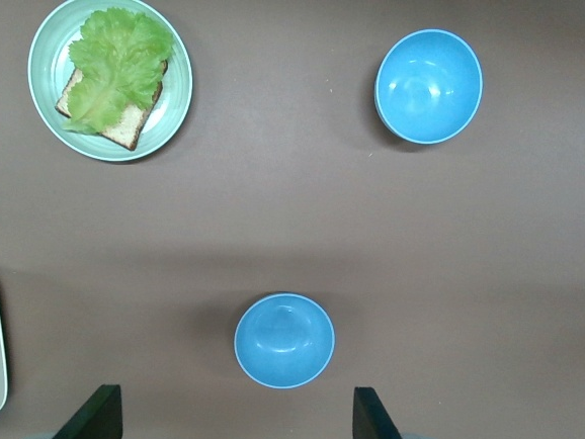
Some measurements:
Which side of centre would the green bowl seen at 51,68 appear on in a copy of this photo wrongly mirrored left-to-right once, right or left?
right
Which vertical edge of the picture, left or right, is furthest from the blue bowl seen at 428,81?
left
